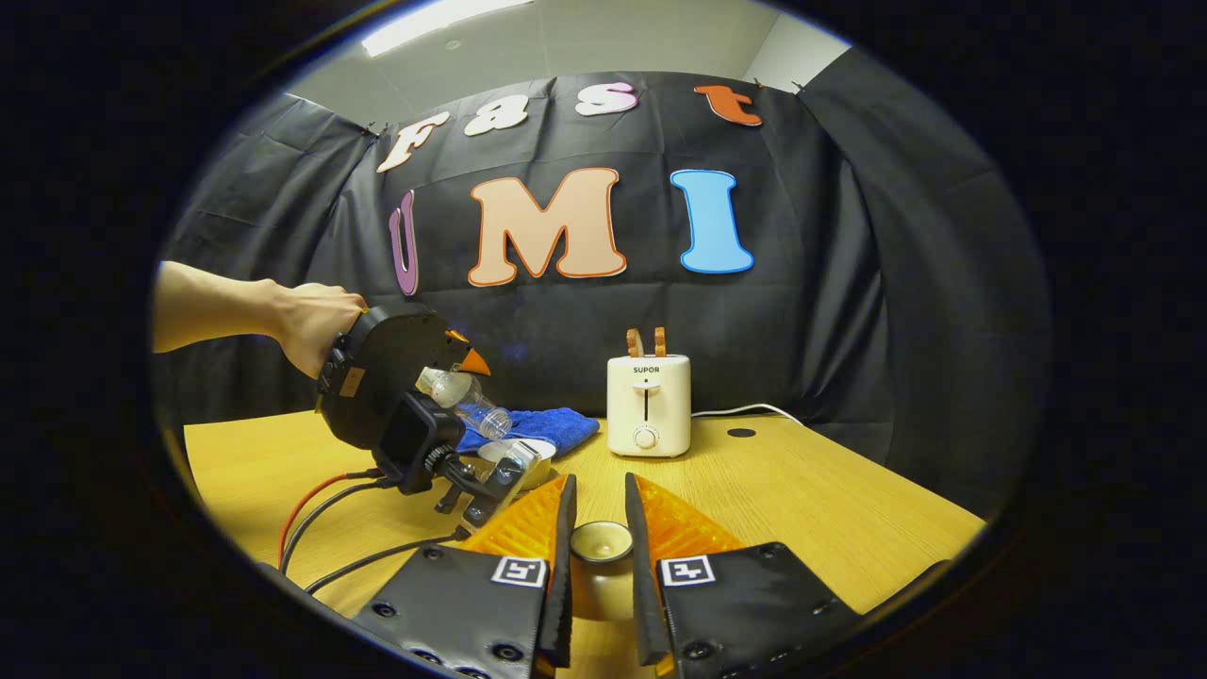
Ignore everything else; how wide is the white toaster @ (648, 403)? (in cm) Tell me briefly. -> Best guess: 12.5 centimetres.
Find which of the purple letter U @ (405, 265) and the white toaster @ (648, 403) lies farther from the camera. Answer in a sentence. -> The purple letter U is deeper.
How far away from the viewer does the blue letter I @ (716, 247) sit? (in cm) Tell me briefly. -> About 59.7 centimetres.
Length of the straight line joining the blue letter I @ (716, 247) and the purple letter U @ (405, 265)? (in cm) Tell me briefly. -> Straight line: 81.6 centimetres.
